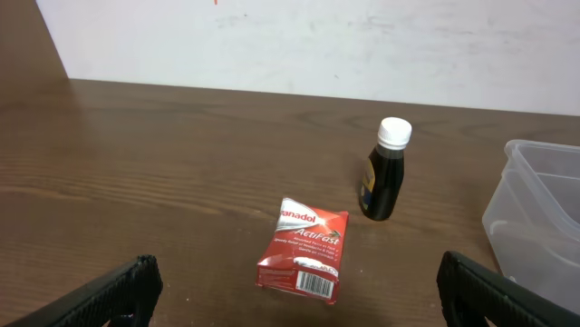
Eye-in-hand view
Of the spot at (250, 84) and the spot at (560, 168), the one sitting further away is the spot at (250, 84).
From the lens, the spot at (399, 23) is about 49 centimeters away.
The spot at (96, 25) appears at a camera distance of 55 centimeters.
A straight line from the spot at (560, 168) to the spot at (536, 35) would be 32 centimeters long.
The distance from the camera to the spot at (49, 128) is 47 centimeters.
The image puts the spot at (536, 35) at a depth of 49 centimeters.
